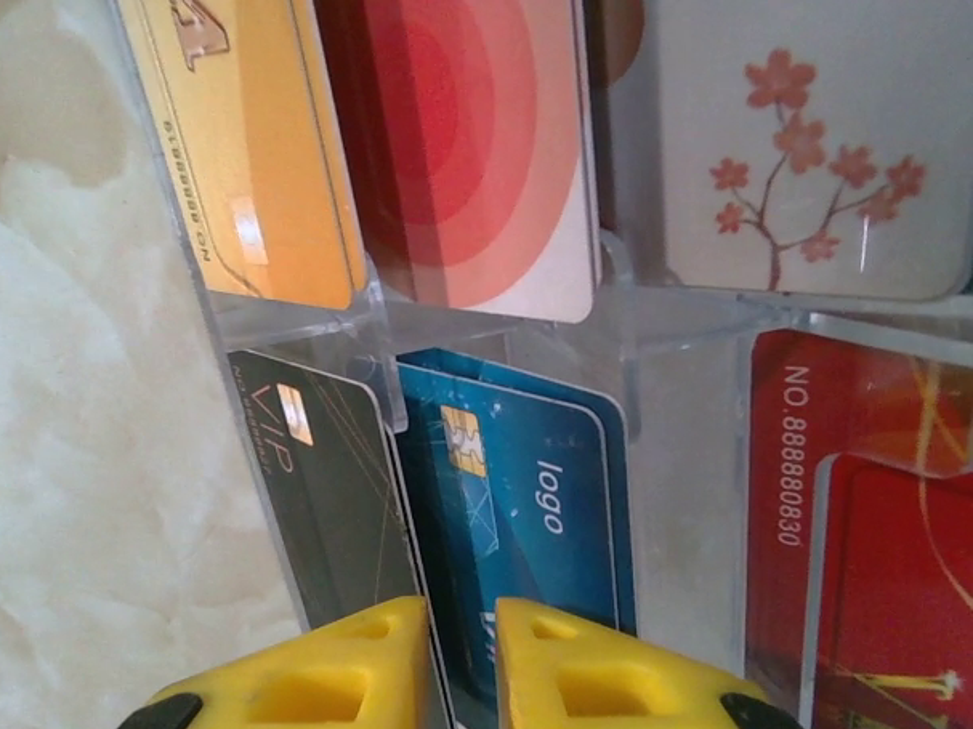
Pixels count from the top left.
1. A speaker who always confuses left and right asks for 'the left one' of the black VIP card at pixel column 324, row 497 and the blue card at pixel column 541, row 481 in this picture. Which do they actually want, the blue card at pixel column 541, row 481 or the black VIP card at pixel column 324, row 497?
1. the black VIP card 2. the blue card
2
2. In the picture, if the blue card at pixel column 541, row 481 slid a little to the right, would the sideways gap between the blue card at pixel column 541, row 481 and the black VIP card at pixel column 324, row 497 widen?
1. no 2. yes
2
